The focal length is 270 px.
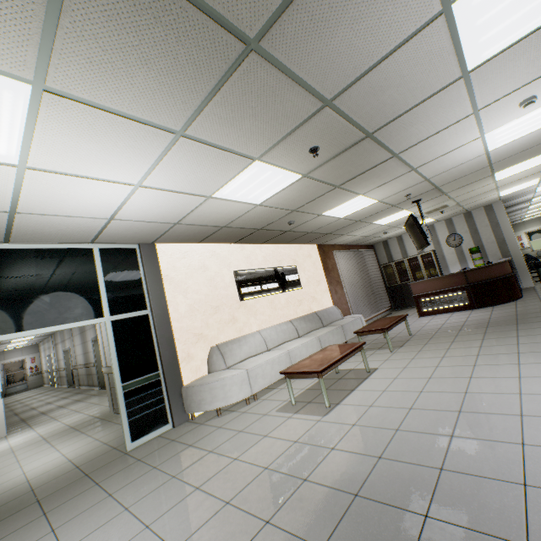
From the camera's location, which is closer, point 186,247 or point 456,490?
point 456,490

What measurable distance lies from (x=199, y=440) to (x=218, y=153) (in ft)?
12.5

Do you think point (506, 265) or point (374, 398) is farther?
point (506, 265)

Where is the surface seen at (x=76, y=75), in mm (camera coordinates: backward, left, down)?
(-1736, 1245, -1251)

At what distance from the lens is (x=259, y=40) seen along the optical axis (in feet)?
5.99

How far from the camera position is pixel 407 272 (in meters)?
11.9

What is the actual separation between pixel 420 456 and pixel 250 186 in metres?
3.57

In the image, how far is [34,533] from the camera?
8.66 feet

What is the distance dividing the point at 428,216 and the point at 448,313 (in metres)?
3.47

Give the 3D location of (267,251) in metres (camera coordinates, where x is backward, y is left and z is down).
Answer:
(-7.57, 0.08, -0.53)

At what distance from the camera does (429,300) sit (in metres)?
8.84

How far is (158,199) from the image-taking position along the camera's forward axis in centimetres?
359

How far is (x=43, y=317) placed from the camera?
3828 millimetres

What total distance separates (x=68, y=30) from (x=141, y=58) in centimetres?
38

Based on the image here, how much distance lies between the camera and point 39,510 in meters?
3.03

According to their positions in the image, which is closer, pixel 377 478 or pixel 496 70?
pixel 377 478

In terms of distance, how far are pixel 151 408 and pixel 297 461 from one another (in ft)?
9.45

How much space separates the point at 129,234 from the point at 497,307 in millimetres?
9431

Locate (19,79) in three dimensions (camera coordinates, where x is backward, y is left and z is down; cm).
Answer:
(-168, 156, -119)

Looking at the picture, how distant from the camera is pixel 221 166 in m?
3.17

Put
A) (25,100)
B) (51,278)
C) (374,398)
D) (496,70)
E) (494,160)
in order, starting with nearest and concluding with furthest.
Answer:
(25,100)
(496,70)
(374,398)
(51,278)
(494,160)

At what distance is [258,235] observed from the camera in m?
6.48

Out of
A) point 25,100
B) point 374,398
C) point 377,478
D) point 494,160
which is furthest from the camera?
point 494,160
